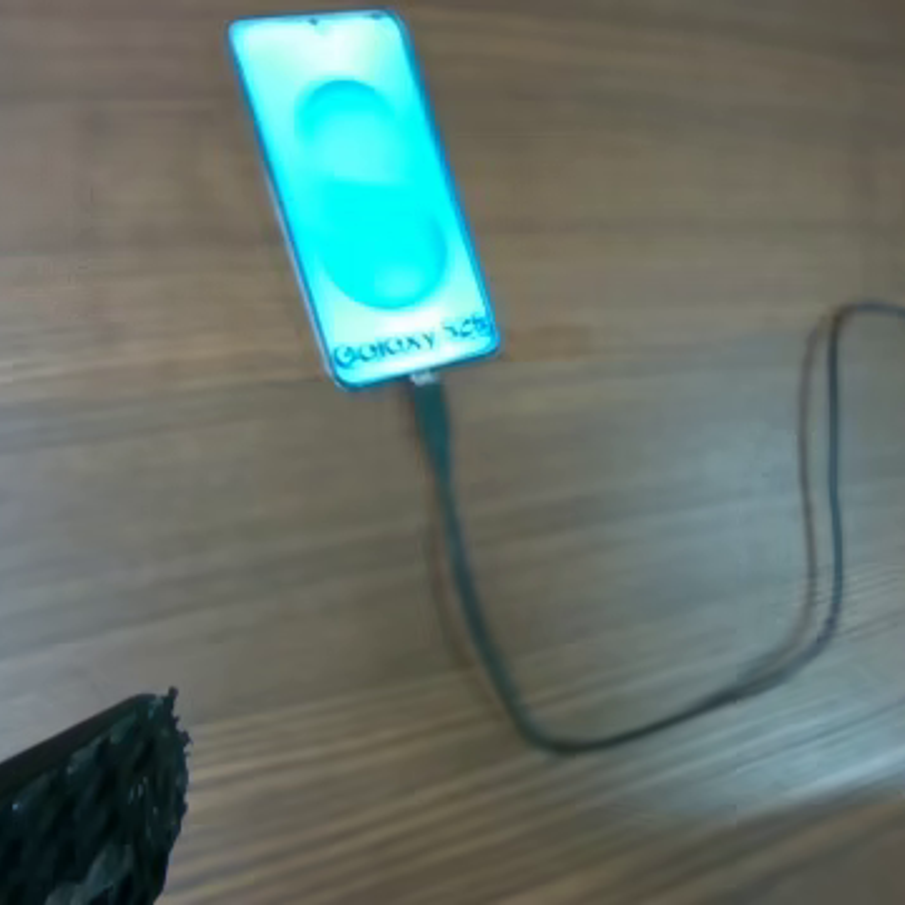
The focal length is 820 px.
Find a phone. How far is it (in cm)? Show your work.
Pixel: (360, 179)
Opposite edges: (280, 212), (444, 163)
Size in pixels = √((444 − 280)² + (212 − 163)²) = 171 px
Actual size ≈ 6.8 cm
Distance = focal length × actual size / size in pixels = 820 × 6.8 / 171 = 32.6 cm
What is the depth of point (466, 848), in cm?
32.2
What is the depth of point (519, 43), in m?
0.361
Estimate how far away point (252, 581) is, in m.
0.296
